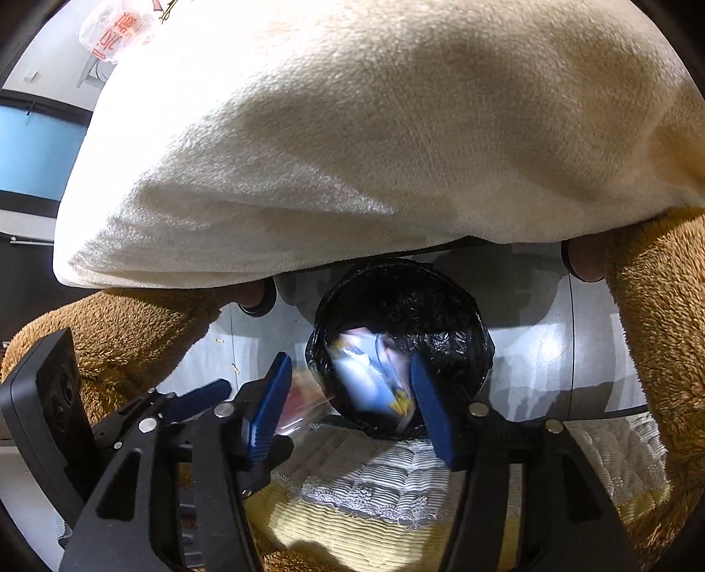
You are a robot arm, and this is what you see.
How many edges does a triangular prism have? A triangular prism has nine edges.
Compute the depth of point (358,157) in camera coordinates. ~2.9 in
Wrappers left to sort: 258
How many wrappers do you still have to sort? I still have 258 wrappers to sort.
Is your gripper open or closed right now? It is open.
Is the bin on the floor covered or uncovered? The bin is uncovered, with its top open.
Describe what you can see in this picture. A gripper with blue fingertips is above a black-lined bin with a blurry, colourful wrapper-like item in it, with fuzzy brown fabric on both sides and a cream cloth above.
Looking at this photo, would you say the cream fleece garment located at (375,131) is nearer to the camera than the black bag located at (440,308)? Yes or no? yes
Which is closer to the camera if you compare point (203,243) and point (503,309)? point (203,243)
